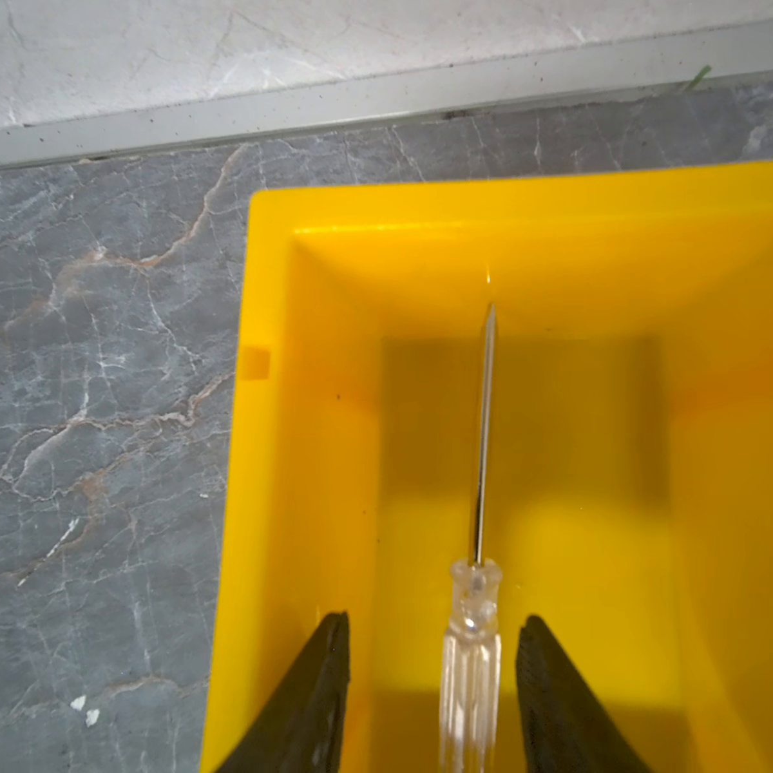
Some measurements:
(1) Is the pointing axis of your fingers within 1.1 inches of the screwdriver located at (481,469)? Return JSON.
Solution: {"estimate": true}
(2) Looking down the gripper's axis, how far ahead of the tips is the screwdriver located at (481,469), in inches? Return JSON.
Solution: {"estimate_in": 2.3}
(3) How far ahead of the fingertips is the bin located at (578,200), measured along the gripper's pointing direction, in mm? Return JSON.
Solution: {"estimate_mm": 28}
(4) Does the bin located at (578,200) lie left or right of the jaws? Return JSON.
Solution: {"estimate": "right"}
